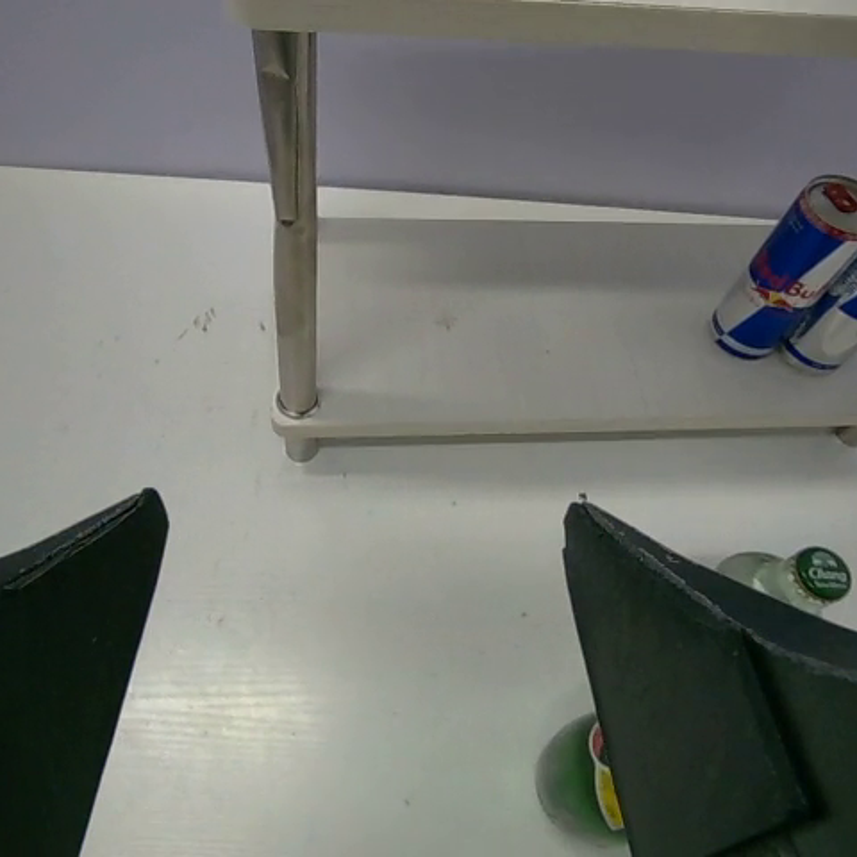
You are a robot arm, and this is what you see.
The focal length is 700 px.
Is it a move to the right to line the TCP up with the Perrier bottle? True or false?
true
Tell me how much farther the gripper must advance to line up with the shelf leg at <282, 54>. Measure in centimetres.
19.2
Is the gripper lined up with the shelf leg at <282, 54> to within 2 centimetres? True or false?
false
How far forward must the end effector still travel before its fingertips draw even with the Perrier bottle in centimetres?
1.4
